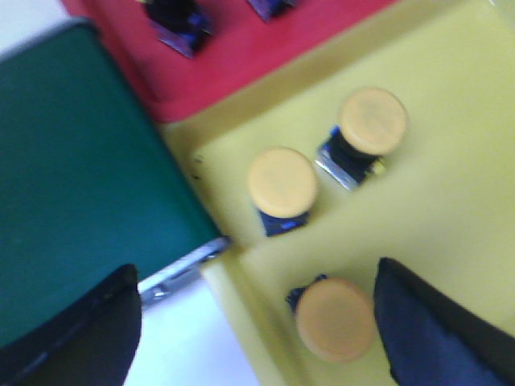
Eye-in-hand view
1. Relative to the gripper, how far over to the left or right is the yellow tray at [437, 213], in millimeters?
124 mm right.
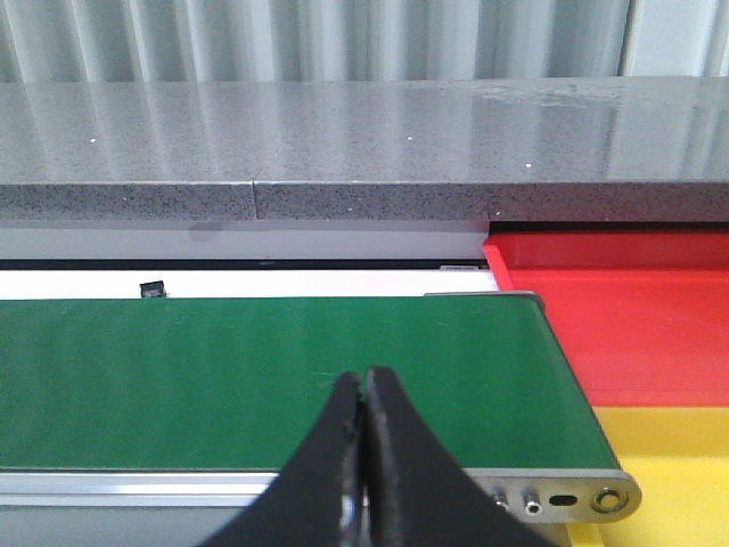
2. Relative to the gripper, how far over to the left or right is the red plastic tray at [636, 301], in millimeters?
233 mm right.
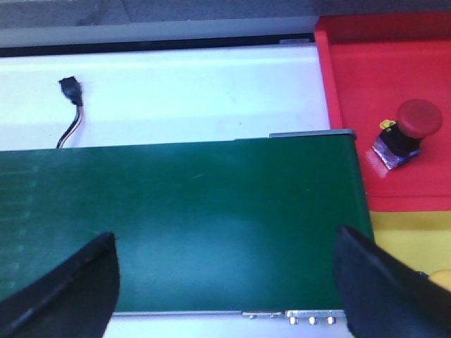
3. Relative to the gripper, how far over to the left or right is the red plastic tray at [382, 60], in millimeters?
187 mm right.
